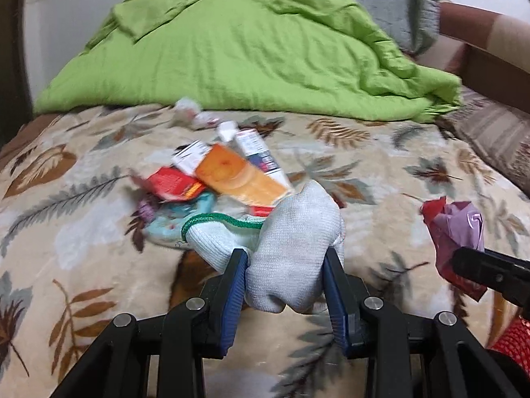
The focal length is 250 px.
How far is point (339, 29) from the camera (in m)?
0.673
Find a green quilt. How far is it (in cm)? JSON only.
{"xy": [219, 40], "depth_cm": 53.4}
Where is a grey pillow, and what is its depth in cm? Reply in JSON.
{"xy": [404, 5], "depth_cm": 72.0}
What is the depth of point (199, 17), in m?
0.520
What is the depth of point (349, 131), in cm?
51.4
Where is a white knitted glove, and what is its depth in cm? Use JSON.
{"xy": [305, 224], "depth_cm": 11.7}
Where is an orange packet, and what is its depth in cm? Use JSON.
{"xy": [224, 170], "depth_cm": 27.2}
